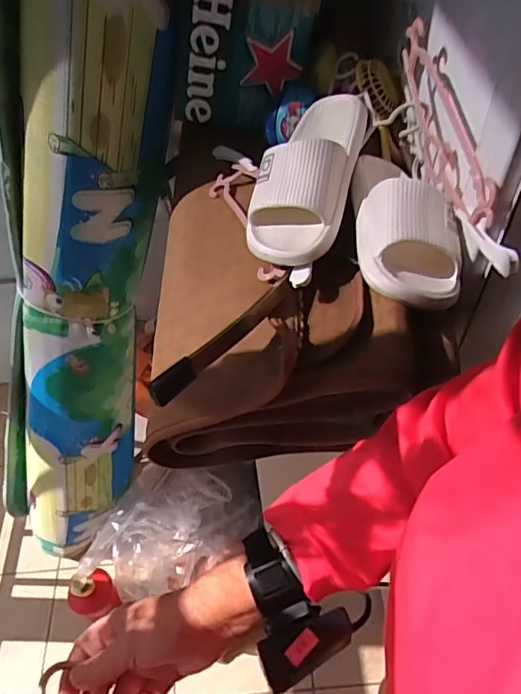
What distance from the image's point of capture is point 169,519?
1197mm

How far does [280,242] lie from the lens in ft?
1.902

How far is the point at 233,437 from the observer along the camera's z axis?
563 millimetres

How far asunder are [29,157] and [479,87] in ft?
1.895

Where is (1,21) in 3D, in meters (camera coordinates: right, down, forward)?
(-0.326, -0.411, 0.669)

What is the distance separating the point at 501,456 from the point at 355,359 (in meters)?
0.248

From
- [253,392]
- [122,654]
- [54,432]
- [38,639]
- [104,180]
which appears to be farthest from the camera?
[38,639]

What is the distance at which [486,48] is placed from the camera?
1.848 feet

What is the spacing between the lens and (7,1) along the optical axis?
664mm

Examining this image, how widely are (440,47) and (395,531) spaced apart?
1.705 ft

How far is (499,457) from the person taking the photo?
253 millimetres

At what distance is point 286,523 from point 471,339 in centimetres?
32.5

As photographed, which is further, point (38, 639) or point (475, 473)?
point (38, 639)

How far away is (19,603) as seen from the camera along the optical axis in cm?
125.8

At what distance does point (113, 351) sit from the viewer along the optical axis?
0.947 meters

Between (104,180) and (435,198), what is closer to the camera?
(435,198)

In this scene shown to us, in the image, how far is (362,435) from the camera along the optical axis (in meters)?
0.566

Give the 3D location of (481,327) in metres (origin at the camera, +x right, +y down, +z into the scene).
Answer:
(0.242, -0.022, 0.582)

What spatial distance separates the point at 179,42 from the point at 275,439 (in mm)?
532

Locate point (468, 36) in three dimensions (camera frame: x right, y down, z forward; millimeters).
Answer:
(213, -318, 544)

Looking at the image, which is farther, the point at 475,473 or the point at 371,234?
the point at 371,234

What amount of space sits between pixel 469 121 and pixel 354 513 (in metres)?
0.506

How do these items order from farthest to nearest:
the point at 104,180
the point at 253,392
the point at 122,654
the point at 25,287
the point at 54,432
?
the point at 54,432 → the point at 25,287 → the point at 104,180 → the point at 253,392 → the point at 122,654
